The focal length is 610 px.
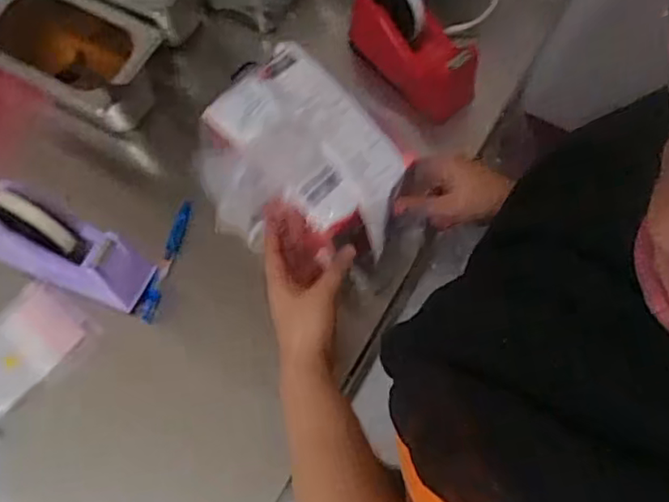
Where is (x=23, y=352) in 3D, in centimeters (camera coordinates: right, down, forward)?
(-30.6, 10.1, 60.8)

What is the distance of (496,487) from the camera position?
0.224 m

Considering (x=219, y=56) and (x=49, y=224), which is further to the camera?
(x=219, y=56)

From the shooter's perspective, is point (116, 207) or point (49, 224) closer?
point (49, 224)

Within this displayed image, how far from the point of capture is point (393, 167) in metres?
0.543

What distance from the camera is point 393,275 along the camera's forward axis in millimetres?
621

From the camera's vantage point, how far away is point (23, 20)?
2.189 ft

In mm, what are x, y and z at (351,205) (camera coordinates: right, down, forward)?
(15, -39, 533)

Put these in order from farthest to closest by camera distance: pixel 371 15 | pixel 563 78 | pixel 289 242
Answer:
1. pixel 563 78
2. pixel 371 15
3. pixel 289 242

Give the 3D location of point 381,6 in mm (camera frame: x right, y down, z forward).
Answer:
(50, -253, 659)

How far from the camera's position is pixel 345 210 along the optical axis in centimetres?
53.2

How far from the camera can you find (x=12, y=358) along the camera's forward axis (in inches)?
23.82

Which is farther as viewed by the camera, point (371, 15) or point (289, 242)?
point (371, 15)

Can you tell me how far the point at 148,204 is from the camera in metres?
0.864

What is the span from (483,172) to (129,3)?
400 mm

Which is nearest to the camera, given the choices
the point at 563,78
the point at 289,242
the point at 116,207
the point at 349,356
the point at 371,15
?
the point at 289,242

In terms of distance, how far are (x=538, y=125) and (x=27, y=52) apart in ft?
3.172

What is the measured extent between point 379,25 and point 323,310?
34.0 cm

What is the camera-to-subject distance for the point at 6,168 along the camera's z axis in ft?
2.494

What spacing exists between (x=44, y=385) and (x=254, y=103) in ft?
1.141

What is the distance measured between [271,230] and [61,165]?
1.218ft

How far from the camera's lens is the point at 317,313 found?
49.9 cm

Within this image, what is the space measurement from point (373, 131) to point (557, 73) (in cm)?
79.6
